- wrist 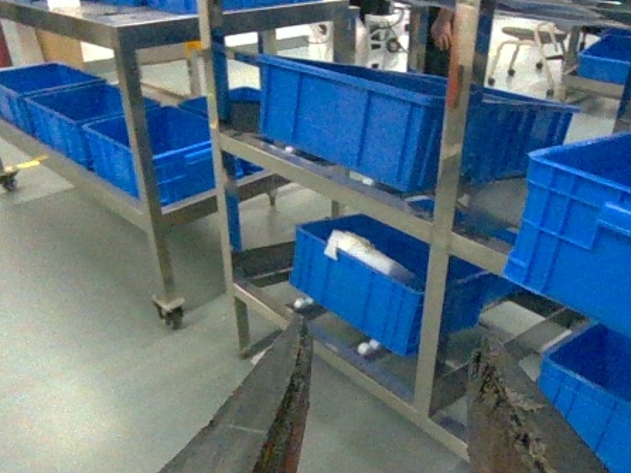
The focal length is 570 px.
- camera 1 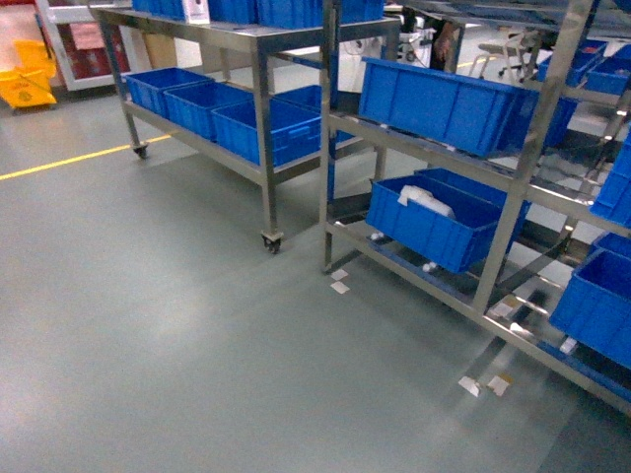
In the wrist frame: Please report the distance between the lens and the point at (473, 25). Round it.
approximately 75 centimeters
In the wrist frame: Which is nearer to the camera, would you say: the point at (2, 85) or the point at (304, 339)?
the point at (304, 339)
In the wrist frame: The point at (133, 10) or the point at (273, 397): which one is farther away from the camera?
the point at (133, 10)
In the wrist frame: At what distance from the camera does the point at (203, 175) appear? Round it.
approximately 169 centimeters
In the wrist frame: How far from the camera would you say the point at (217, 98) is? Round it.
approximately 128 centimeters
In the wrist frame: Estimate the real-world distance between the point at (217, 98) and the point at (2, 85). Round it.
approximately 136 centimeters
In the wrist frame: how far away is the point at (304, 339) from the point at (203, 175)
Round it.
approximately 164 centimeters
